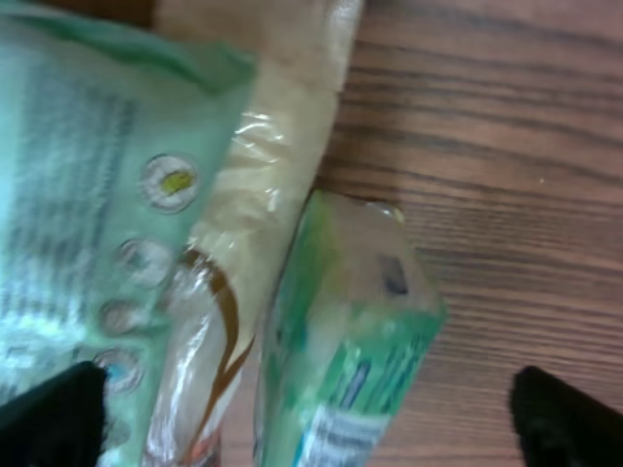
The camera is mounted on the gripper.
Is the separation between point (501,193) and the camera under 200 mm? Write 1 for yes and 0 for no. 1
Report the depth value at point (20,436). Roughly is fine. 65 mm.
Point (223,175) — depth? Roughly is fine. 111 mm.
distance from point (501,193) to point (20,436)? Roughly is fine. 121 mm.
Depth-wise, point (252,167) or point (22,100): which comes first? Point (22,100).
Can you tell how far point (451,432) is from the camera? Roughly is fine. 169 mm.
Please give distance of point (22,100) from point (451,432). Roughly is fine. 177 mm.
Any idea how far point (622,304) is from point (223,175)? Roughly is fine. 134 mm.
